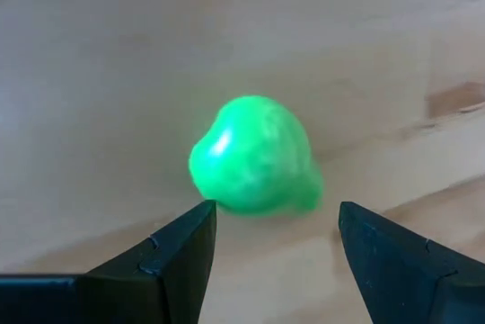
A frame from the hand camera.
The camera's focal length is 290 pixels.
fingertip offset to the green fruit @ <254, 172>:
8 mm to the left, then 18 mm up, then 2 mm back.
